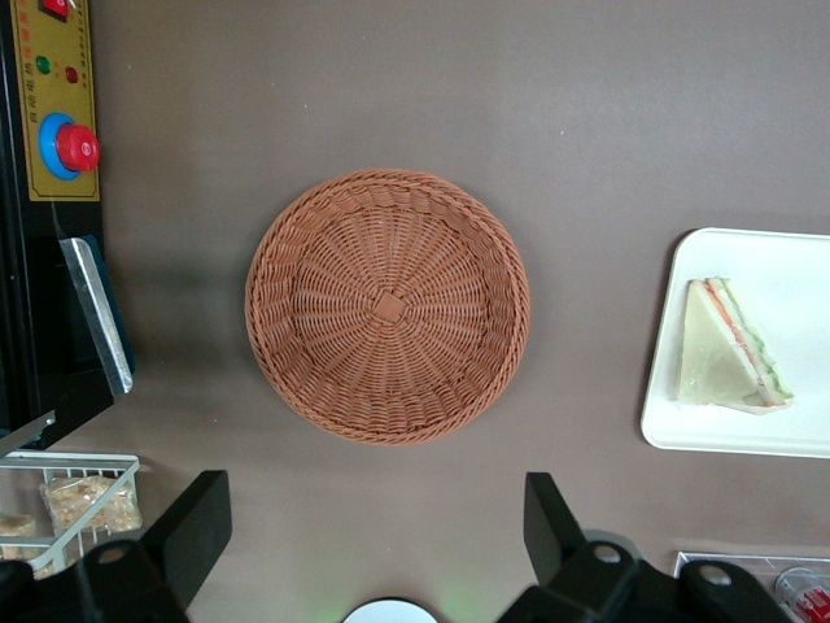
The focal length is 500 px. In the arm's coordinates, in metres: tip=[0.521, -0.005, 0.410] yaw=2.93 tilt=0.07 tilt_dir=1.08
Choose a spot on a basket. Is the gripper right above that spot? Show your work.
Basket: pixel (387, 297)
Spot straight below the gripper: (412, 281)
Error right in the image ≈ -0.028 m
Error up in the image ≈ -0.018 m
Image right, in the arm's axes = (cos(yaw), sin(yaw)) = (cos(2.93), sin(2.93)) = (-0.978, 0.210)
Image up, in the arm's axes = (-sin(yaw), cos(yaw)) = (-0.210, -0.978)
Move = error right * image right + error up * image up = -0.028 * (-0.978, 0.210) + (-0.018) * (-0.210, -0.978) = (0.031, 0.012) m
Target = tip + move = (0.521, -0.005) + (0.031, 0.012) = (0.552, 0.007) m
Distance to move = sqrt(0.031^2 + 0.012^2) = 0.033 m
Lined up (within 0.02 m)? 0.033 >= 0.02, so no
